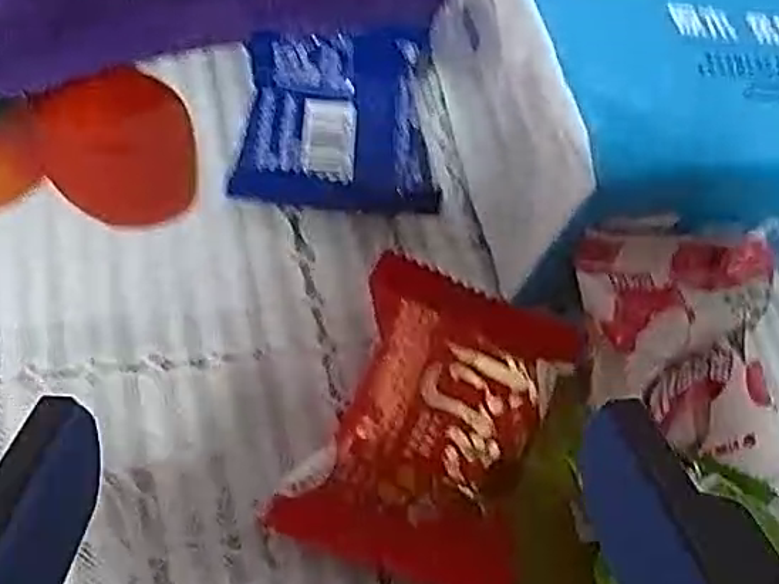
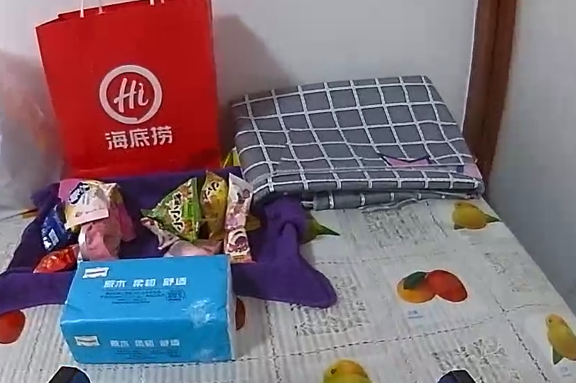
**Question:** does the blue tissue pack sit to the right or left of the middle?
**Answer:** left

